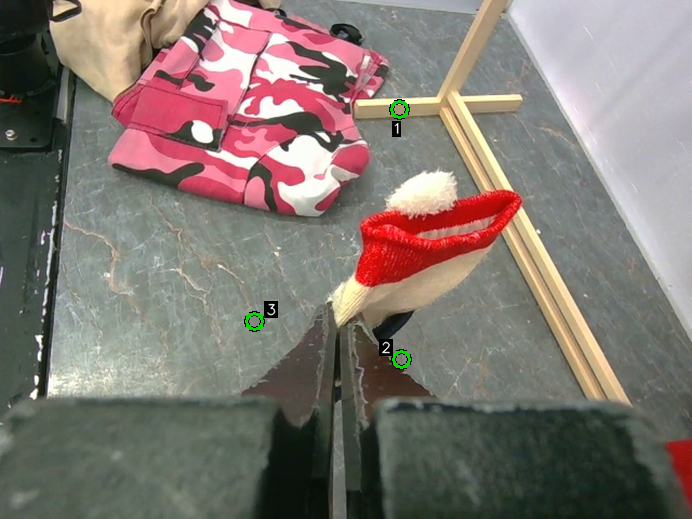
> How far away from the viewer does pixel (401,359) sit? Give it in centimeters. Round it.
Around 47cm.
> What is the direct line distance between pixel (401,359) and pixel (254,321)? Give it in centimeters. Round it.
15cm or so.
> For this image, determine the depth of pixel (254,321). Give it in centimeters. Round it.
Around 46cm.
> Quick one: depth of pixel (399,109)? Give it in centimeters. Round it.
Somewhere near 64cm.
